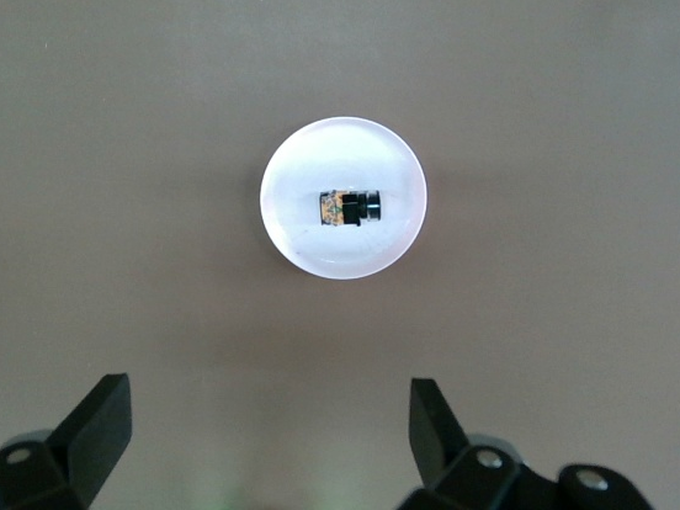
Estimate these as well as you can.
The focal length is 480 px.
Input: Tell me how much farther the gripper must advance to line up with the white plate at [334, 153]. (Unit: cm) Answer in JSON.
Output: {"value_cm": 37.7}
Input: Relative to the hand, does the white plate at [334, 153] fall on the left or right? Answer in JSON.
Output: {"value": "right"}
